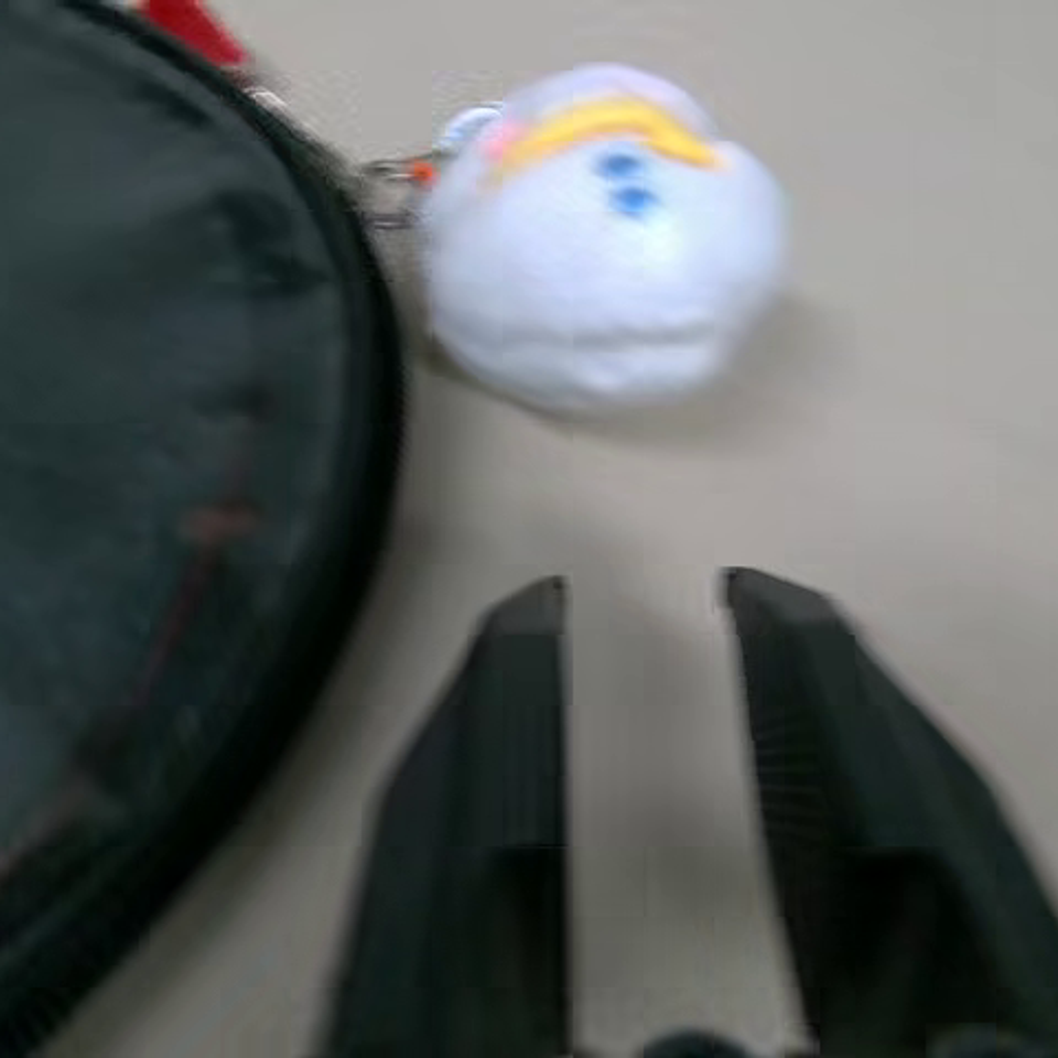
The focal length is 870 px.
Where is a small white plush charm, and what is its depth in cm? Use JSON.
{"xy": [605, 236], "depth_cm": 14.1}
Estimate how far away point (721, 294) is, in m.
0.146
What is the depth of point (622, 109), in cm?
14.8
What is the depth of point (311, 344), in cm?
14.6
